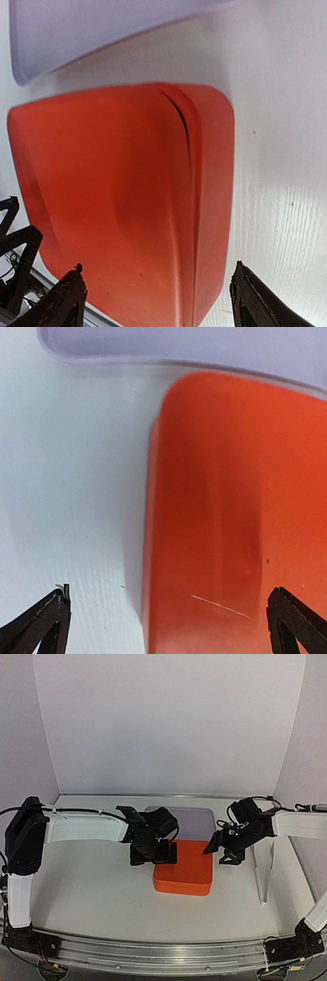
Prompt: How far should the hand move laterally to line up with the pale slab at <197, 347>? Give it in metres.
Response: 0.021 m to the right

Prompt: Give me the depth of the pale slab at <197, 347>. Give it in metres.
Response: 0.153 m

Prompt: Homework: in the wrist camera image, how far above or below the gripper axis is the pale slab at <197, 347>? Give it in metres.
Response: 0.117 m up

